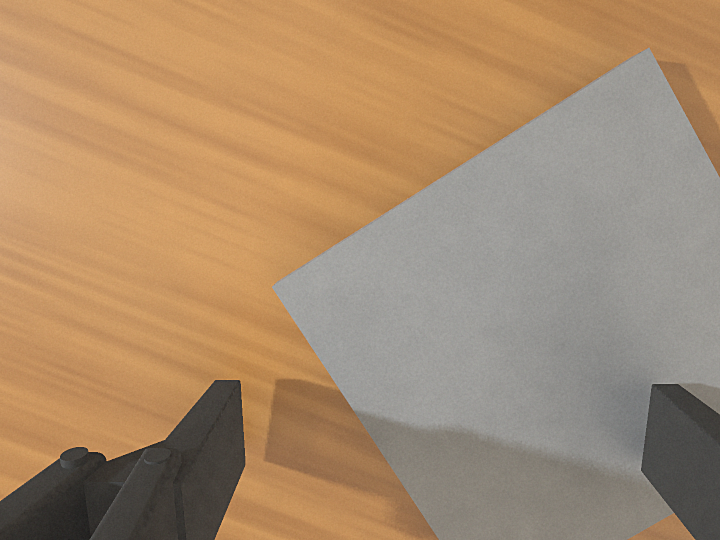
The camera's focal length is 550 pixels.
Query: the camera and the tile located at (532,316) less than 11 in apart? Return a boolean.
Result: True
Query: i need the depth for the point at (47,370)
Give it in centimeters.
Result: 14.5 cm
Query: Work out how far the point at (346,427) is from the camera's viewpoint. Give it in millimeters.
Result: 147 mm
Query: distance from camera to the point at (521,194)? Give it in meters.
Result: 0.131 m
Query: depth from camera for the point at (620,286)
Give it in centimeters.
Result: 13.4 cm
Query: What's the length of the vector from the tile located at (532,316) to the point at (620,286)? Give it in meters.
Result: 0.022 m
